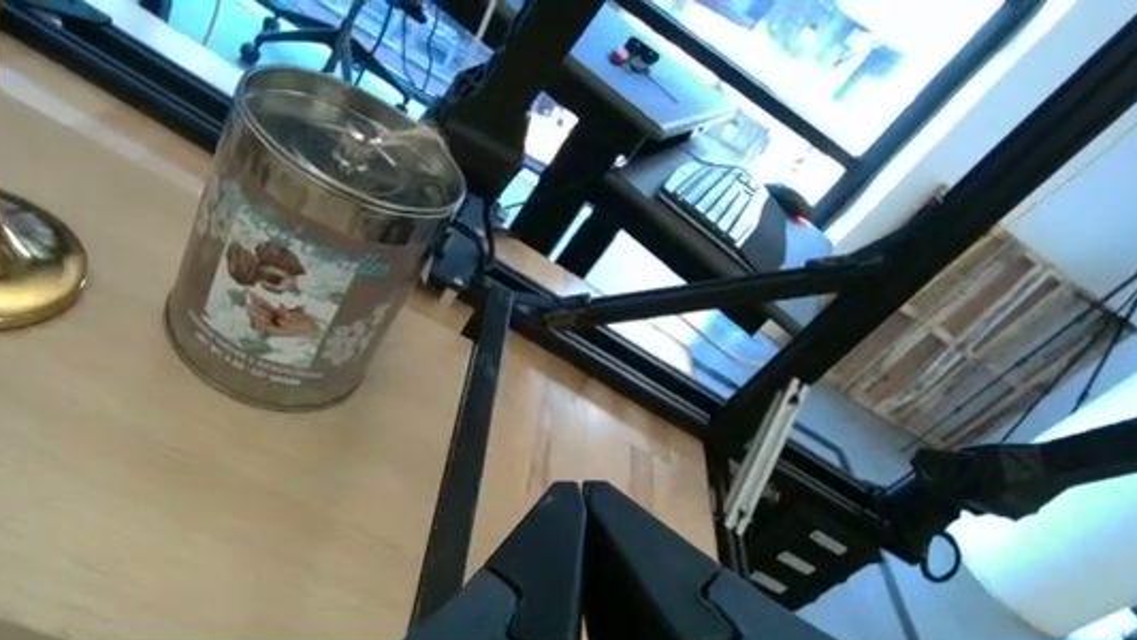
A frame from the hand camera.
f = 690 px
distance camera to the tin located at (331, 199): 20 cm
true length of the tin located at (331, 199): 11 cm
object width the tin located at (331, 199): 7 cm
